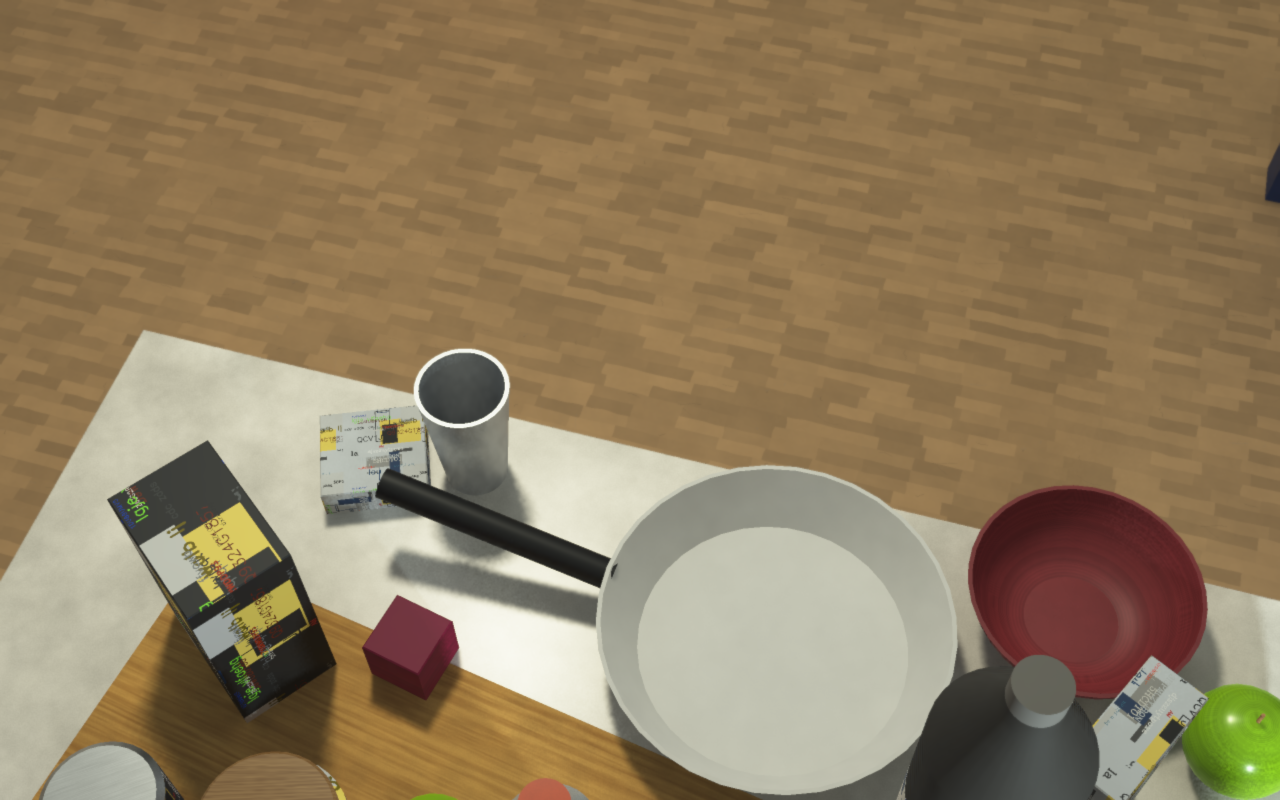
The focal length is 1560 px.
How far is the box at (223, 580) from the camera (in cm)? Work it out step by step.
True span ≈ 7.3 cm
Opposite edges: (174, 613), (281, 542)
Span in pixels = √((281 − 174)² + (613 − 542)²) = 128 px
Depth = focal length × true span ÷ span in pixels = 1560 × 7.3 ÷ 128 = 89.0 cm
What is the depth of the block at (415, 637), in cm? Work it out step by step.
True span ≈ 5.5 cm
Opposite edges: (392, 683), (429, 610)
Span in pixels = √((429 − 392)² + (683 − 610)²) = 82 px
Depth = focal length × true span ÷ span in pixels = 1560 × 5.5 ÷ 82 = 104.6 cm
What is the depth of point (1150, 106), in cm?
253.1
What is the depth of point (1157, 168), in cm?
245.7
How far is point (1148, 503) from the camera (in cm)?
212.4
